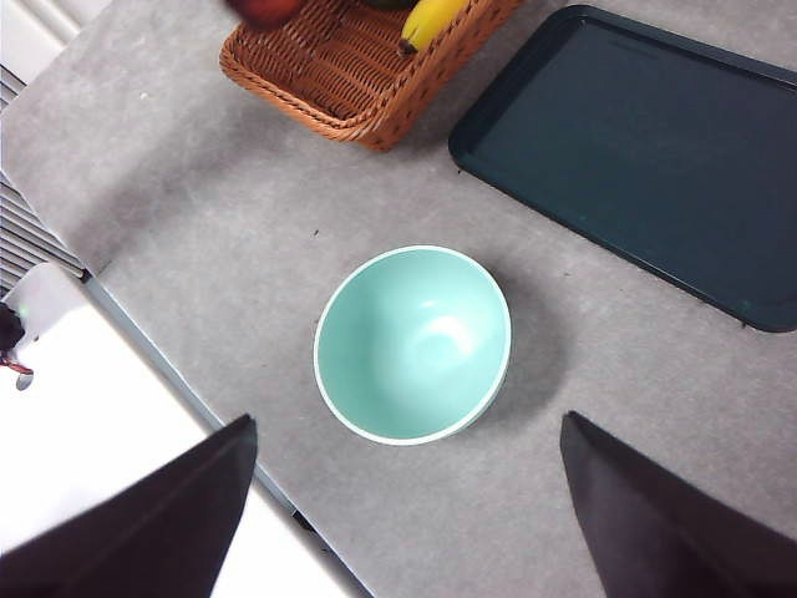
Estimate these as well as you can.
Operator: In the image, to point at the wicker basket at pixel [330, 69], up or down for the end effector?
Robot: up
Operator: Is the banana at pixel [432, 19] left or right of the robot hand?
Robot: right
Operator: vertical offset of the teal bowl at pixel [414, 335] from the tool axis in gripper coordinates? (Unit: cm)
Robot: 9.1 down
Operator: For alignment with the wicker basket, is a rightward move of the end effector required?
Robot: nope
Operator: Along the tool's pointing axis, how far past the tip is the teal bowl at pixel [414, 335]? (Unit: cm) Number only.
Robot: 24.3
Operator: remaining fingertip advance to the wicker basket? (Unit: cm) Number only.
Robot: 43.2
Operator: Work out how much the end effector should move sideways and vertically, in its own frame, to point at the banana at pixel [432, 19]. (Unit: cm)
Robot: 1.8 right, 11.3 up
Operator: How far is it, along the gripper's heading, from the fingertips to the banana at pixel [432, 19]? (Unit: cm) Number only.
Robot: 36.4
